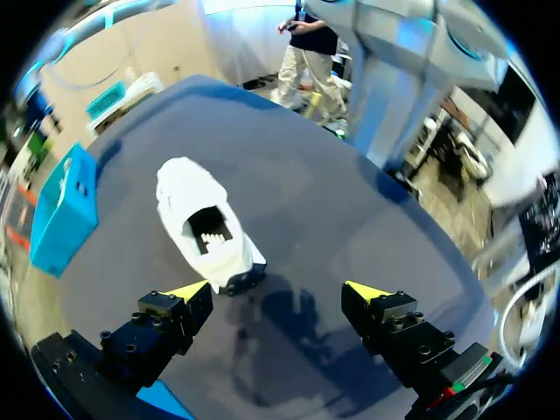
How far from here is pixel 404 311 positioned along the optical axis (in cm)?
6.1

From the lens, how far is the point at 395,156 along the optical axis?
668mm

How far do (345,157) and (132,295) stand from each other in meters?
0.541

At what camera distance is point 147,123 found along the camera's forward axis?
509mm

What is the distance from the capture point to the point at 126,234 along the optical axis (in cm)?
30.6

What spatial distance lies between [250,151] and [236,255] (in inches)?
11.05

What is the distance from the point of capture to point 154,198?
13.72 inches

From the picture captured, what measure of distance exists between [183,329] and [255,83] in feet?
8.862

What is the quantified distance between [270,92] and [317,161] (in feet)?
6.772

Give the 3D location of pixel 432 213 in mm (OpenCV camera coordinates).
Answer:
(1340, -10, 1199)

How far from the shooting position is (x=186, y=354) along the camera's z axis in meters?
0.207

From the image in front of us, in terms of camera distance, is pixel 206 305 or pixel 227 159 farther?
pixel 227 159

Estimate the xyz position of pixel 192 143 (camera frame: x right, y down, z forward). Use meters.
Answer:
(-0.230, -0.189, 0.428)

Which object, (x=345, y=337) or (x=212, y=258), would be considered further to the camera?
(x=345, y=337)

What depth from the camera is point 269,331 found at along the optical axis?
236 mm

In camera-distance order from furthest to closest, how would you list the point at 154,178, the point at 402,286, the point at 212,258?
1. the point at 154,178
2. the point at 402,286
3. the point at 212,258

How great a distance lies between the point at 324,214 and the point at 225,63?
223.4 cm

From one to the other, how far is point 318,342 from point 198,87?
95.2cm

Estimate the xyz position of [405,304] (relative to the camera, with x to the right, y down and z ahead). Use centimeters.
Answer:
(5.7, 4.1, 6.2)

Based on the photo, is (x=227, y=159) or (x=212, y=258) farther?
(x=227, y=159)

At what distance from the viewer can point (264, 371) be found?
0.667 feet

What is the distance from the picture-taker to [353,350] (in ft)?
0.706

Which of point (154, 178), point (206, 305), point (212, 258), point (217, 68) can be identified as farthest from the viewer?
point (217, 68)
